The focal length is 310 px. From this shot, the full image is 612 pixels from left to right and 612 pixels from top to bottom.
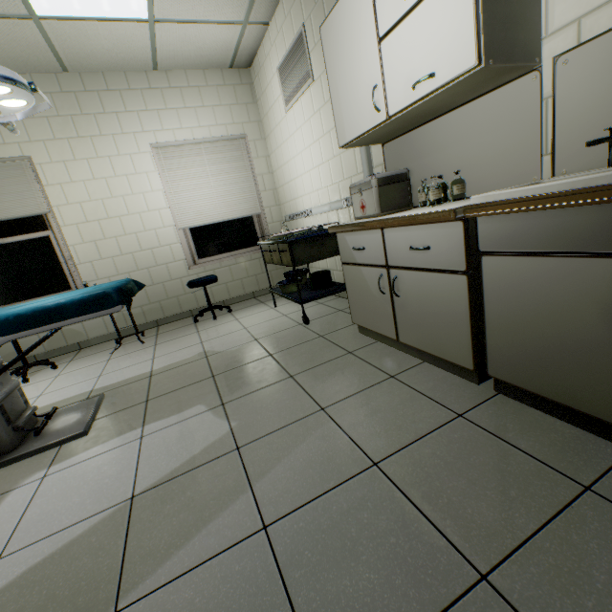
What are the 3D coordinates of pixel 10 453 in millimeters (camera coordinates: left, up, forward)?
(1857, -930, 1926)

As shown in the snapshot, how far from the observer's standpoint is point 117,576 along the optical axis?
1.07 metres

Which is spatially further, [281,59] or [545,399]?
[281,59]

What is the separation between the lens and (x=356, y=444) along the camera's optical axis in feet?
4.72

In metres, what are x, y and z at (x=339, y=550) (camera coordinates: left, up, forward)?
(-0.11, -0.80, 1.00)

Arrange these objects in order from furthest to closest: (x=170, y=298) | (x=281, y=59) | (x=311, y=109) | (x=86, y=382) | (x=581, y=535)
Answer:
(x=170, y=298), (x=281, y=59), (x=311, y=109), (x=86, y=382), (x=581, y=535)

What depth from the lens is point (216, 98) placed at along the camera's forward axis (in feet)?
14.4

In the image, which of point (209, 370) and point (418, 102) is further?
point (209, 370)

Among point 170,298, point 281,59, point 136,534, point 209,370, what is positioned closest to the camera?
point 136,534

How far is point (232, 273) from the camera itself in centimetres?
488

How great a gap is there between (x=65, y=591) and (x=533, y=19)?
9.68 feet

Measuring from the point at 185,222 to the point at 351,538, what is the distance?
439 centimetres

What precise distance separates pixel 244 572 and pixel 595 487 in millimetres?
1198

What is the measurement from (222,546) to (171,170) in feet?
14.7

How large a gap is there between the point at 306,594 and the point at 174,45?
500 centimetres

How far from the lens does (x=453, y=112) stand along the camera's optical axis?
189 cm

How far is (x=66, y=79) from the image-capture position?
3701 millimetres

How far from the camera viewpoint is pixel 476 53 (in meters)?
1.29

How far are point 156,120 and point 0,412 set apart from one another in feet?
12.7

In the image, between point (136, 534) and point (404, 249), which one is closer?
point (136, 534)

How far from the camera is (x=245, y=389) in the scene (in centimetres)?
216

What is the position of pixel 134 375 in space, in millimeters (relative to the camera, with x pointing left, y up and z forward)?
(1608, -650, 2867)

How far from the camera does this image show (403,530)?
3.34 ft
